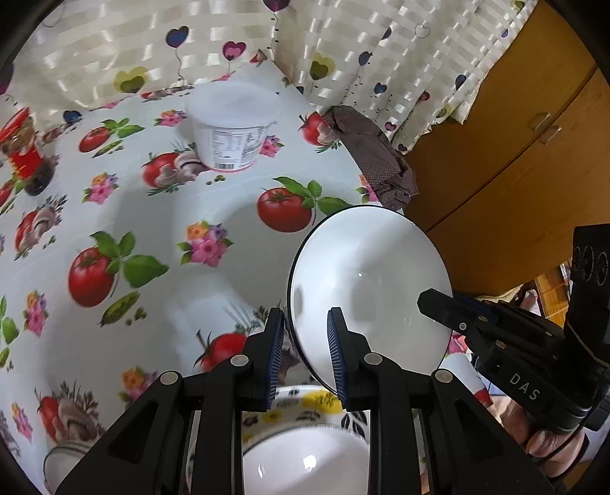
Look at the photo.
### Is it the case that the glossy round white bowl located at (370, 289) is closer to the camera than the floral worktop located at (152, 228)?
Yes

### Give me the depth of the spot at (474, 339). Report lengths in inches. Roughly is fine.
4 in

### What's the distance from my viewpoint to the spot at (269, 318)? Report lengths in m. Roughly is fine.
0.11 m

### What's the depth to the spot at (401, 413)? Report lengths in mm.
51 mm

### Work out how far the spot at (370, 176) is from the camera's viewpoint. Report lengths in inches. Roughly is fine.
23 in

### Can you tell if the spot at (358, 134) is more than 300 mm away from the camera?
Yes

